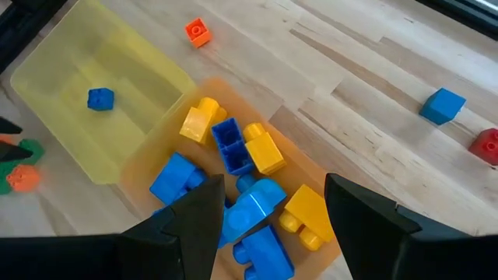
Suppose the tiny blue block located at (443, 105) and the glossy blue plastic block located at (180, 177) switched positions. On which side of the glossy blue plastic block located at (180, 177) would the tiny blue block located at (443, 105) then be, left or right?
left
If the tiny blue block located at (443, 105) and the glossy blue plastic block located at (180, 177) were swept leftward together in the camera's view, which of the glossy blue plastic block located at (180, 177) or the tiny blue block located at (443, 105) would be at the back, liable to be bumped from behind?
the tiny blue block
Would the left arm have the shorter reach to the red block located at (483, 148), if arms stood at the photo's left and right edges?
no
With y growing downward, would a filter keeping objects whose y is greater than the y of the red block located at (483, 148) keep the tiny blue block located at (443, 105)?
no
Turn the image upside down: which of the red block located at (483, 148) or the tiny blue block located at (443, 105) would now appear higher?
the red block
